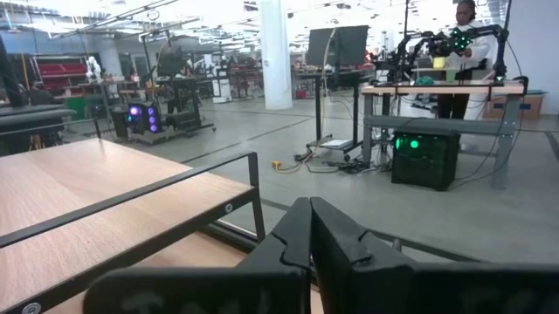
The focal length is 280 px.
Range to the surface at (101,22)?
about 438.5 centimetres
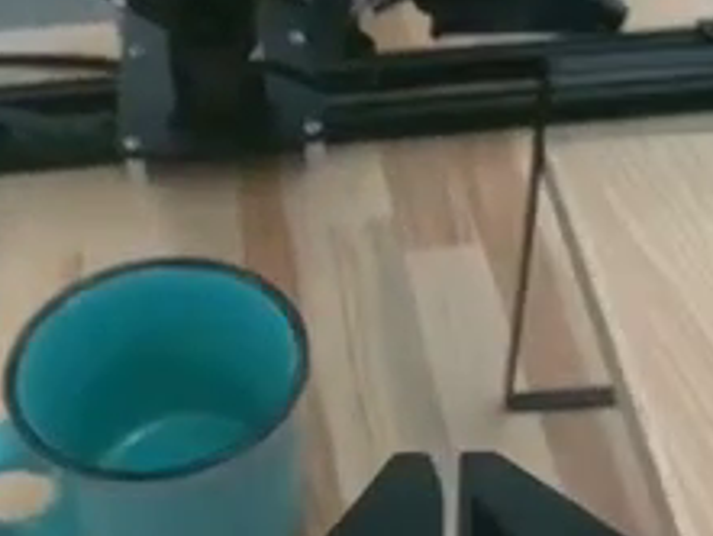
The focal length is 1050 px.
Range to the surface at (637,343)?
about 31.4 centimetres
